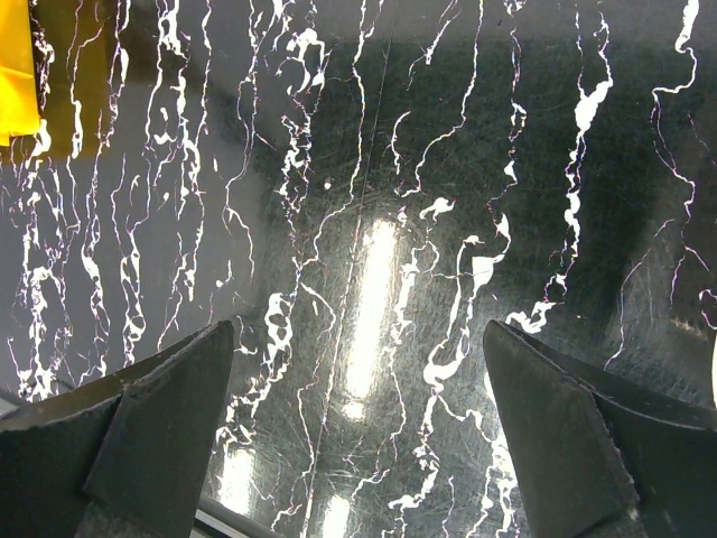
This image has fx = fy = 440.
closest to lens, the surface at (531, 475) or the surface at (512, 200) - the surface at (531, 475)
the surface at (148, 317) vs the surface at (332, 138) nearer - the surface at (332, 138)
dist the surface at (31, 101) to the surface at (148, 317) - 240 millimetres
estimated depth of the surface at (227, 452) - 376 millimetres
est. distance the surface at (512, 200) to the surface at (227, 452) - 308 millimetres
the surface at (31, 101) camera range - 417 millimetres
the surface at (273, 433) camera distance - 354 millimetres
est. distance the surface at (531, 475) to the surface at (332, 138) - 253 millimetres
